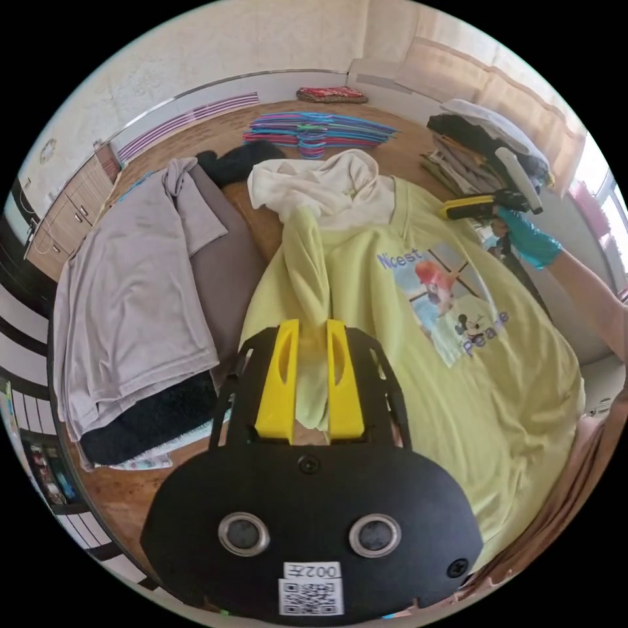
Q: From the camera's point of view, which is nearer: the point at (468,316) or the point at (350,347)?
A: Out of the point at (468,316) and the point at (350,347), closest to the camera is the point at (350,347).
Q: What's the distance to the point at (331,237) from the camera position?
A: From where the picture was taken, the point at (331,237) is about 26.8 centimeters away.
Q: Let me know the depth of the point at (434,314).
A: The camera sees the point at (434,314) at a depth of 22.4 centimeters.
Q: Quick one: depth of the point at (186,327)?
A: The distance from the camera to the point at (186,327) is 19.5 centimeters.
